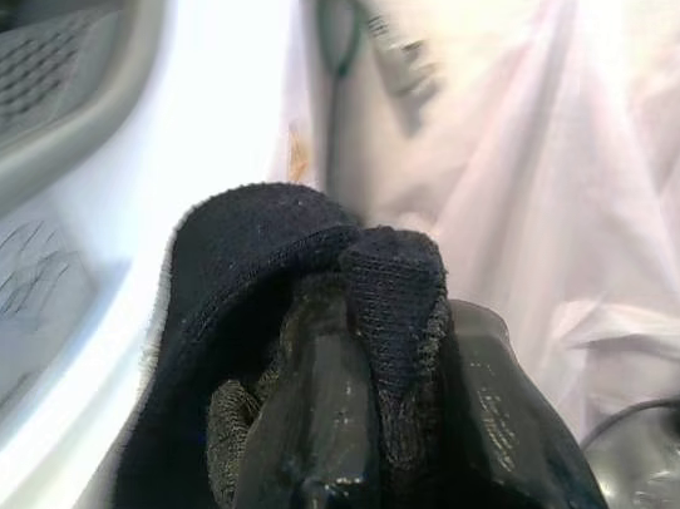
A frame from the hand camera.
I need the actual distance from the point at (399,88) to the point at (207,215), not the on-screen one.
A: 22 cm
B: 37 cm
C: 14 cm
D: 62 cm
B
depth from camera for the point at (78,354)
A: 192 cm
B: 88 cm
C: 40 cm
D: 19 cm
D
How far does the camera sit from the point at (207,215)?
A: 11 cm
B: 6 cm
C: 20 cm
A
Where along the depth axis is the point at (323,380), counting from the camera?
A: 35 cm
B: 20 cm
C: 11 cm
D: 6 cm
D
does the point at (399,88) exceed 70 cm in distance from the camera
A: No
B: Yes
A
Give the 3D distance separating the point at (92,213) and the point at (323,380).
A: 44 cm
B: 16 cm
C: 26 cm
B
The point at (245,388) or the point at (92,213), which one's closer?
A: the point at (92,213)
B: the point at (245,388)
B
